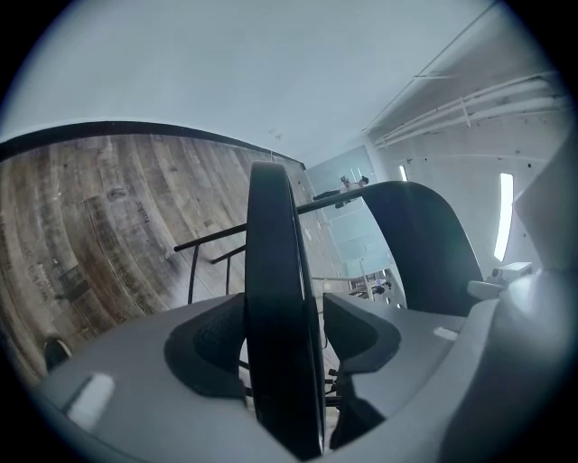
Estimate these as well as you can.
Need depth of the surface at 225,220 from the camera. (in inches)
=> 33.2 in
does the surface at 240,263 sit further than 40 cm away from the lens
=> yes
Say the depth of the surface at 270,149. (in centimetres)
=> 180.5 cm
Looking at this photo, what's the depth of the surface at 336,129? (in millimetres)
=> 2075 mm
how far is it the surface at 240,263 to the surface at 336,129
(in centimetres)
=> 262.5 cm
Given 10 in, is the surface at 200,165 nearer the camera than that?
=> no
